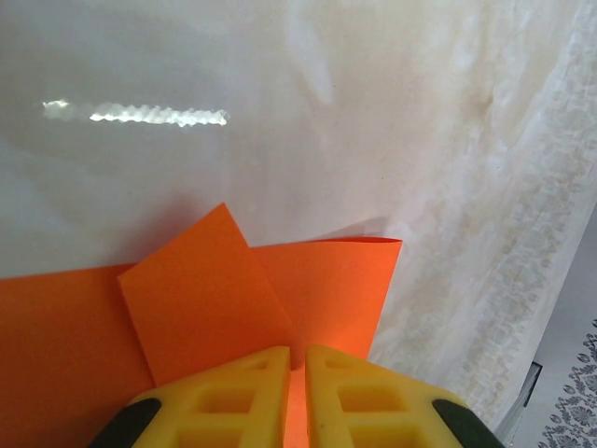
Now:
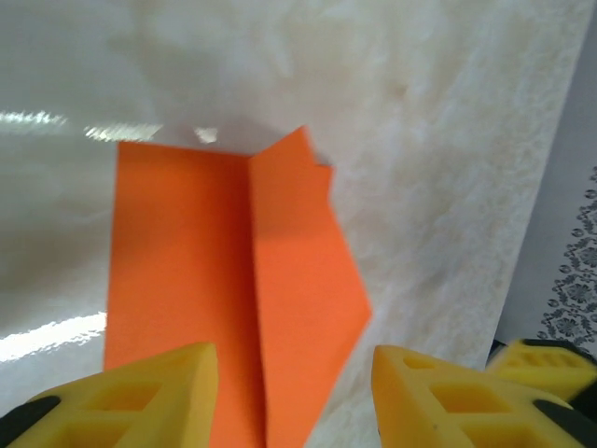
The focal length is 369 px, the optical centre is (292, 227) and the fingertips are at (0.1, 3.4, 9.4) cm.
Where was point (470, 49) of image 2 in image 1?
[567, 40]
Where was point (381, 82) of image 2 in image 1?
[463, 95]
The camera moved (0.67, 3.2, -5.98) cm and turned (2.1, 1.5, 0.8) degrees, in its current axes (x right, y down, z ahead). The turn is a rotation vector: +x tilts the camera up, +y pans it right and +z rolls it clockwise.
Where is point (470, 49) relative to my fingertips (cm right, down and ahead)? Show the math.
Match in image 1: (567, 40)
Lens distortion: small
Corrected for the turn = (567, 40) rotated by (-2.1, -1.5, -0.8) degrees = (545, 56)
Shift in x = 545 - 470 = 75 px
Pixels from centre = 545 - 292 = 253 px
Depth = (focal length * move right - pixels from centre * move ahead) / shift = (369 * 0.67 - 253 * (-5.98)) / 75 = (247.23 - (-1512.94)) / 75 = 1760.17 / 75 = 23.5 cm
Right of the camera: about 11.5 cm
Down from the camera: about -11.5 cm
From the fingertips = (right, down, depth) - fingertips = (11.5, -11.5, 23.5) - (0.1, 3.4, 9.4) = (11.4, -14.9, 14.1) cm
Would the fingertips close on that exact spot? no
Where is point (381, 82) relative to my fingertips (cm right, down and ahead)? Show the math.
Match in image 1: (463, 95)
Lens distortion: small
Corrected for the turn = (463, 95) rotated by (-2.1, -1.5, -0.8) degrees = (448, 109)
Shift in x = 448 - 381 = 67 px
Pixels from centre = 448 - 292 = 156 px
Depth = (focal length * move right - pixels from centre * move ahead) / shift = (369 * 0.67 - 156 * (-5.98)) / 67 = (247.23 - (-932.88)) / 67 = 1180.11 / 67 = 17.6 cm
Right of the camera = (x - centre x) * depth / focal length = (381 - 292) * 17.6 / 369 = 4.2 cm
Down from the camera = (y - centre y) * depth / focal length = (82 - 227) * 17.6 / 369 = -6.9 cm
From the fingertips = (right, down, depth) - fingertips = (4.2, -6.9, 17.6) - (0.1, 3.4, 9.4) = (4.1, -10.3, 8.2) cm
Would the fingertips close on that exact spot? no
